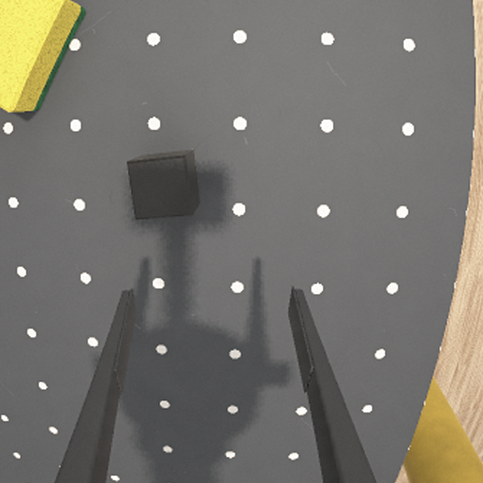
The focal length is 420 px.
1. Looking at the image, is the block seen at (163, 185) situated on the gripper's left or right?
Left.
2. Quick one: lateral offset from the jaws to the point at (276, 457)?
Right 50 millimetres.
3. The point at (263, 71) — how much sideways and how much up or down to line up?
Right 27 millimetres, up 59 millimetres.
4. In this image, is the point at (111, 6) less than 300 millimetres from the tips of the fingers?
Yep.
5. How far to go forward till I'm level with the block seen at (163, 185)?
65 millimetres.
